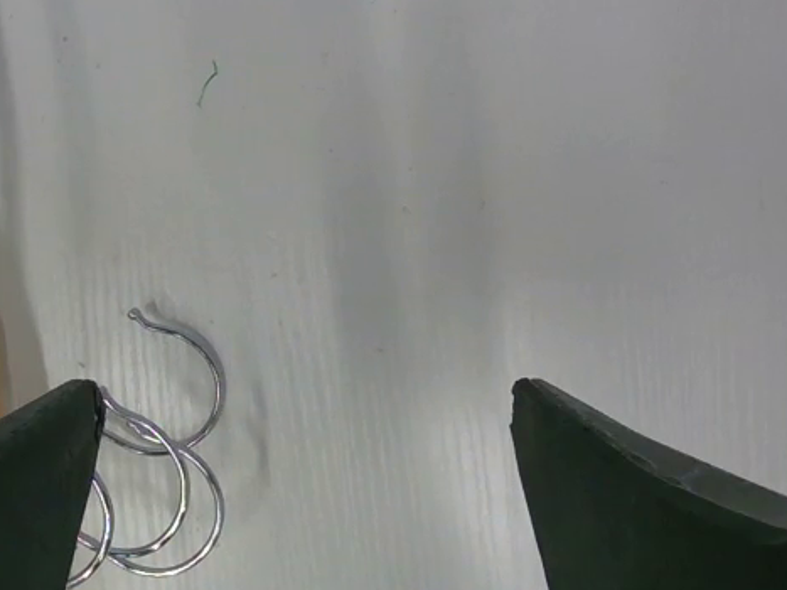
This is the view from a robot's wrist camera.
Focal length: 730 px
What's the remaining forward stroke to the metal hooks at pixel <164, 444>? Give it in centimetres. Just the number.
5.1
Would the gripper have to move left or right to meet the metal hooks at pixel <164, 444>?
left
